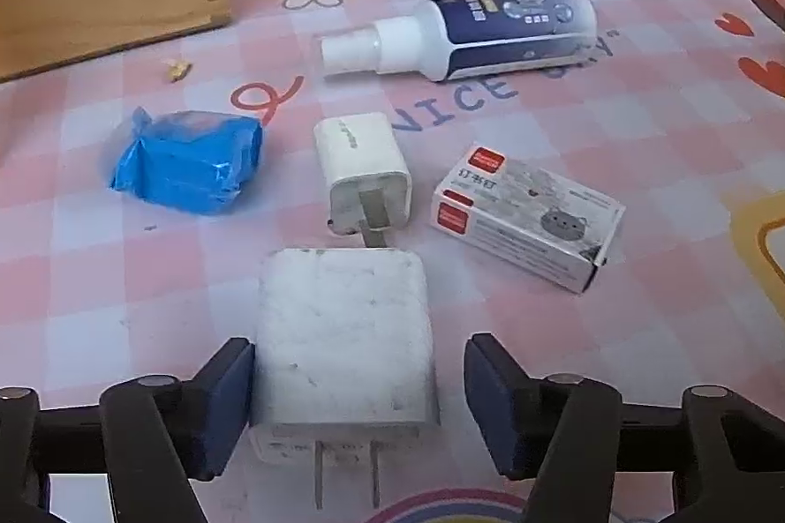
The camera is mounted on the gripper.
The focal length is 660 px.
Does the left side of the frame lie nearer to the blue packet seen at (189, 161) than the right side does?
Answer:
Yes.
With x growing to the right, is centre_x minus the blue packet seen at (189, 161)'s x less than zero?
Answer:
No.
